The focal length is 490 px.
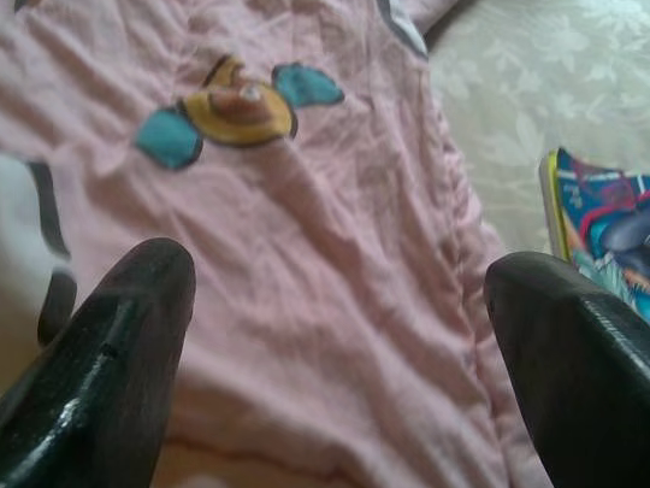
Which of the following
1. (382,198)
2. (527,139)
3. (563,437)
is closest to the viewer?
(563,437)

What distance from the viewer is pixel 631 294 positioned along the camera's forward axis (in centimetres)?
28.4

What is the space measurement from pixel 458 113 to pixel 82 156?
25.8 centimetres

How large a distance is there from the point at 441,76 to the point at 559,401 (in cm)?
34.8

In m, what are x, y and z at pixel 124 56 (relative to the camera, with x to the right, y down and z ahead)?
(-0.114, -0.107, 0.269)

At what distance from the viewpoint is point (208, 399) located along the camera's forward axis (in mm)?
184

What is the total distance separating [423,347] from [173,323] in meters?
0.165

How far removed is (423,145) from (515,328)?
0.205 metres

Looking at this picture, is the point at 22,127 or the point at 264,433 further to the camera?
the point at 22,127

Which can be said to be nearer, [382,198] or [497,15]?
[382,198]

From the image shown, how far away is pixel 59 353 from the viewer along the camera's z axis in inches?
2.39

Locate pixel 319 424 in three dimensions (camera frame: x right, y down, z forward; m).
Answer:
(-0.002, 0.073, 0.195)

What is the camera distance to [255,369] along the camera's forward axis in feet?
0.652

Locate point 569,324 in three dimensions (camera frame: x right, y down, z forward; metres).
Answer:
(0.036, 0.012, 0.072)

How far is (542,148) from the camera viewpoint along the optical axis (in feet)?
1.168

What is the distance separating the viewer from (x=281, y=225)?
0.240 m

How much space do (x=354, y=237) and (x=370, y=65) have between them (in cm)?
12.1

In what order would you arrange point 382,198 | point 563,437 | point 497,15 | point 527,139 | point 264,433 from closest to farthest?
point 563,437 → point 264,433 → point 382,198 → point 527,139 → point 497,15

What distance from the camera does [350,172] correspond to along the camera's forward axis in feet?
0.876

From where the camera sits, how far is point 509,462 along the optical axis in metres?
0.215

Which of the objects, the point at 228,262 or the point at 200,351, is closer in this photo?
the point at 200,351

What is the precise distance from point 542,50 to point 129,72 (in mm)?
353

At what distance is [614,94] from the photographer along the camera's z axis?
41.4 centimetres
